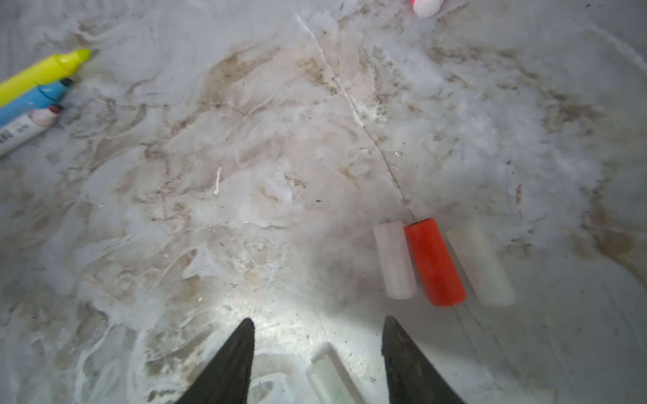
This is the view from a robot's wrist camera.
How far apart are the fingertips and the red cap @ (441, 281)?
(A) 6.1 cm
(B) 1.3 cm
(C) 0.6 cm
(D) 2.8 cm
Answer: A
